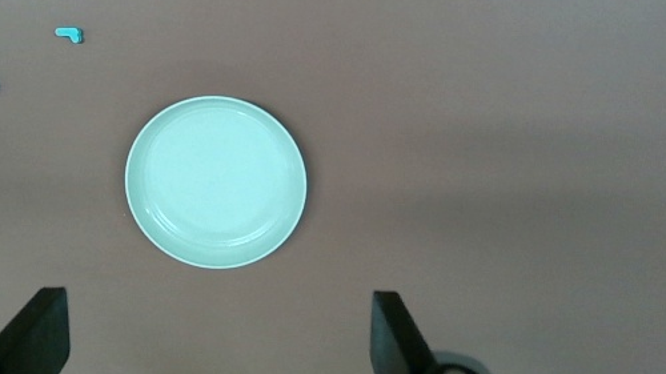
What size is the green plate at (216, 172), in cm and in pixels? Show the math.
Actual span ≈ 19.7 cm
Edge pixels: (125, 182), (305, 182)
Apparent span = 305 - 125 = 180 px
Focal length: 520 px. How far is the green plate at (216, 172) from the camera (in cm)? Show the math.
Distance from the camera = focal length · actual span / apparent span = 520 · 19.7 / 180 = 56.9 cm
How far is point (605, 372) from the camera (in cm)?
60.8
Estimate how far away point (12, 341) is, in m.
0.12
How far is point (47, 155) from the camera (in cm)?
58.9
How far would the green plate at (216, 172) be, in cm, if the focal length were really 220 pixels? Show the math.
Distance from the camera = focal length · actual span / apparent span = 220 · 19.7 / 180 = 24.1 cm
